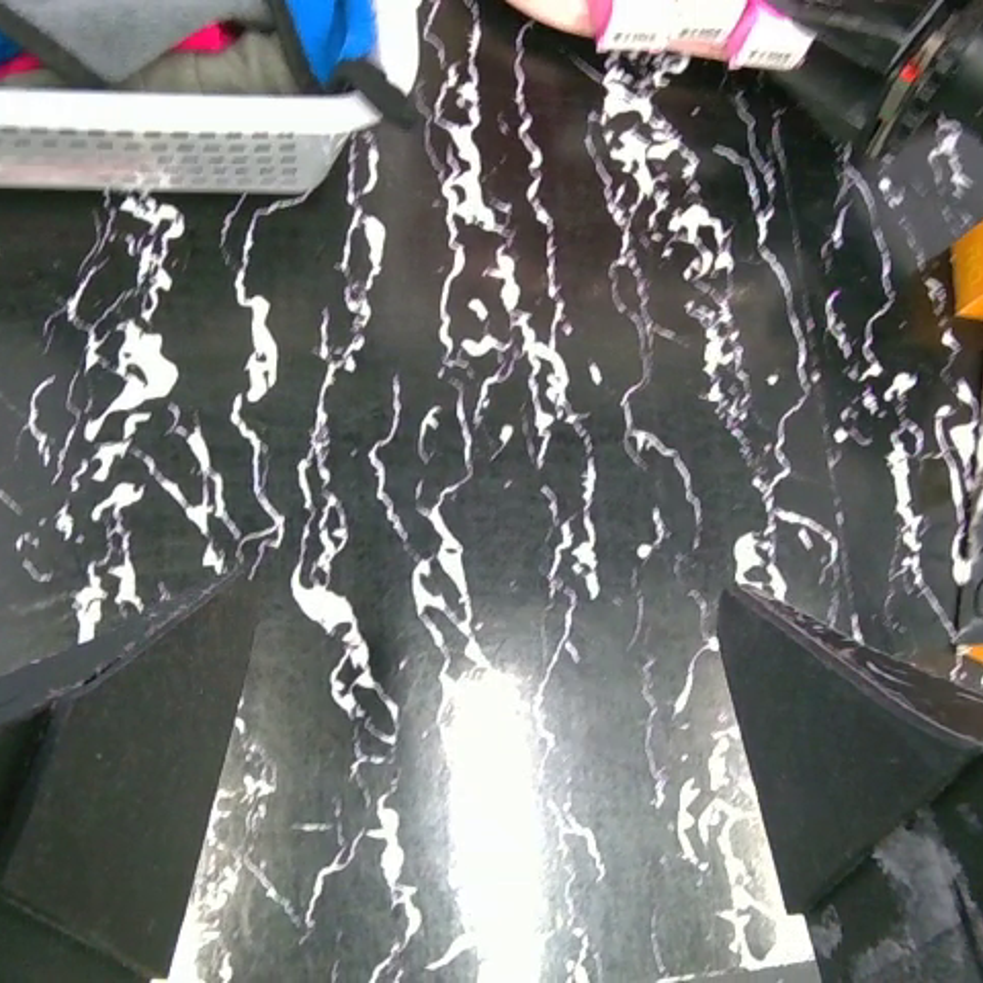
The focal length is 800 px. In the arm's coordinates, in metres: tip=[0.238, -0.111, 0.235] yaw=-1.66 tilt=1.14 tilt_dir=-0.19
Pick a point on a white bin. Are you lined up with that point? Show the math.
White bin: pixel (259, 138)
Where the gripper would land if lowered vertically: (393, 667)
Gap right in the picture ≈ -0.071 m
Gap up in the picture ≈ 0.211 m
Picture right, in the arm's axes = (cos(yaw), sin(yaw)) = (cos(-1.66), sin(-1.66)) = (-0.089, -0.996)
Picture up, in the arm's axes = (-sin(yaw), cos(yaw)) = (0.996, -0.089)
Move = gap right × picture right + gap up × picture up = -0.071 × (-0.089, -0.996) + 0.211 × (0.996, -0.089) = (0.216, 0.052) m
Target = tip + move = (0.238, -0.111) + (0.216, 0.052) = (0.454, -0.059) m
Length of the move = √(0.216² + 0.052²) = 0.222 m
Lined up (within 0.02 m)? 0.222 ≥ 0.02, so no
